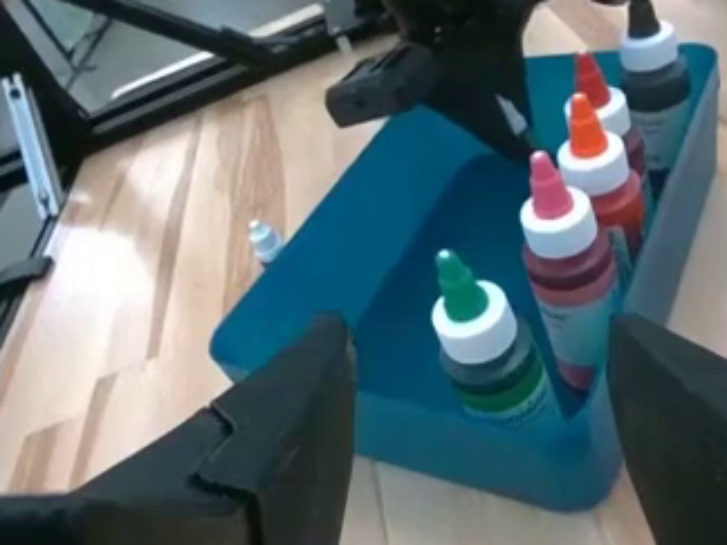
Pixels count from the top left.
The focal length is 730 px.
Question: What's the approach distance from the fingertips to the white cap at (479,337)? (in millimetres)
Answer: 121 mm

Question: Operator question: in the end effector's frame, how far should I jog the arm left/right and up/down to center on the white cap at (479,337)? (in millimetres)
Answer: 11 mm to the right; 69 mm down

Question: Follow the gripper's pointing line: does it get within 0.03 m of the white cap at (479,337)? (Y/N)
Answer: N

